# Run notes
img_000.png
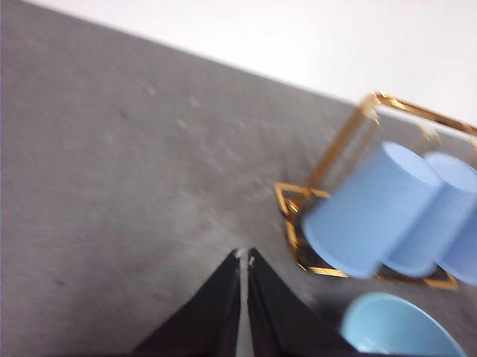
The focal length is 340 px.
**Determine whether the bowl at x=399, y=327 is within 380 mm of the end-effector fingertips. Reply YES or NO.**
YES

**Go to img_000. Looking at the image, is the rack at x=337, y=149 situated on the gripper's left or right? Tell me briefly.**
Going by the photo, right.

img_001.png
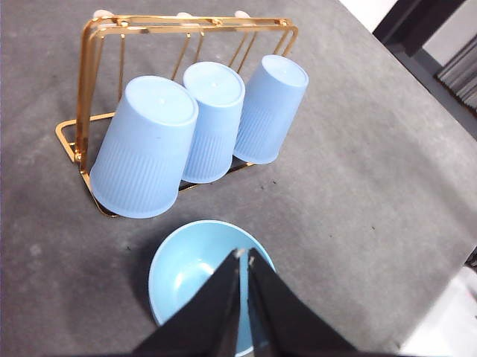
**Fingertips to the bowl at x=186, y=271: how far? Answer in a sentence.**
The fingertips are 228 mm from the bowl at x=186, y=271.

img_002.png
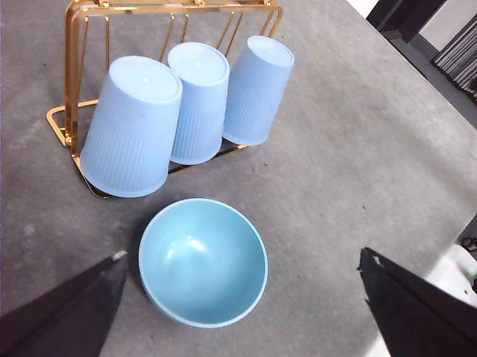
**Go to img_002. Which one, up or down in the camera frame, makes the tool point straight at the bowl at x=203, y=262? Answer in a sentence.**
The answer is down.

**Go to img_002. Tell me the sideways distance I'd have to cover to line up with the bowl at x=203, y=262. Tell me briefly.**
Looks like 44 mm to the left.

